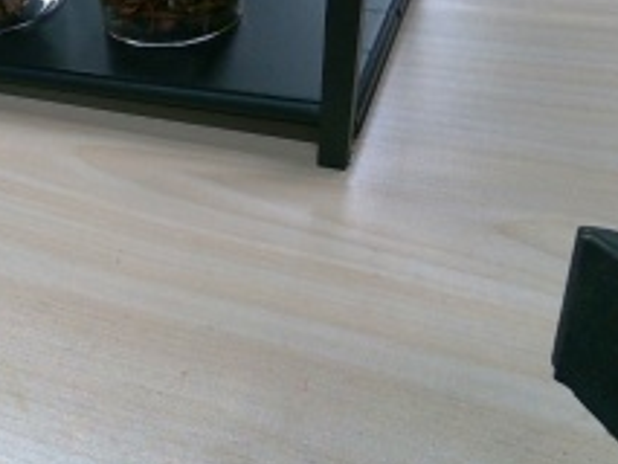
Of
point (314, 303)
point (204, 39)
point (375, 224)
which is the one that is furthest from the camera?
point (204, 39)

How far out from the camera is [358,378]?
0.16 meters

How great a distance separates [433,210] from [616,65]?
12.9cm

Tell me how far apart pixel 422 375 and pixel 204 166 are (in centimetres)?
10.3

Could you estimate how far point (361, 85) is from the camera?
0.778 feet

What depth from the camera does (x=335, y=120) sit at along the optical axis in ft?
0.68

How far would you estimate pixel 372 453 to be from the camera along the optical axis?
145 millimetres

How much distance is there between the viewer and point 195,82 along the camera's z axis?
0.783ft

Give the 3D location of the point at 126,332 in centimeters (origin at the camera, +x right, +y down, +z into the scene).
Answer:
(-4.9, 2.7, 16.4)

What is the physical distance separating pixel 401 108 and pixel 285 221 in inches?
3.16

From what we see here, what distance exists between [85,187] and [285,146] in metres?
0.07

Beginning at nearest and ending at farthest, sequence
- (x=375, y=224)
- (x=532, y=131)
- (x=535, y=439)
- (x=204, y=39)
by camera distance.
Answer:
(x=535, y=439)
(x=375, y=224)
(x=532, y=131)
(x=204, y=39)

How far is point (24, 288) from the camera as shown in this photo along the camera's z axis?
173 mm

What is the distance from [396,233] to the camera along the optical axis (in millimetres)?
198

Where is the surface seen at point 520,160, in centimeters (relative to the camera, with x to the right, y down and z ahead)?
(7.0, -2.4, 22.8)

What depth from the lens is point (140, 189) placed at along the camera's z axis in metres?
0.21

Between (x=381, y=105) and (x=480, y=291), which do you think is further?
(x=381, y=105)

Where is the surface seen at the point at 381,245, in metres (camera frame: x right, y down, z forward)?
(0.021, 0.004, 0.194)

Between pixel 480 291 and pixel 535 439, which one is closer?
pixel 535 439

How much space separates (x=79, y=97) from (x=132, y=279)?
11.1 cm

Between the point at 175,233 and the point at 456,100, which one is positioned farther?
the point at 456,100

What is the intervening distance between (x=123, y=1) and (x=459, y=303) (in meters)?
0.18

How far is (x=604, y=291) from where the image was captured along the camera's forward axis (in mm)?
86
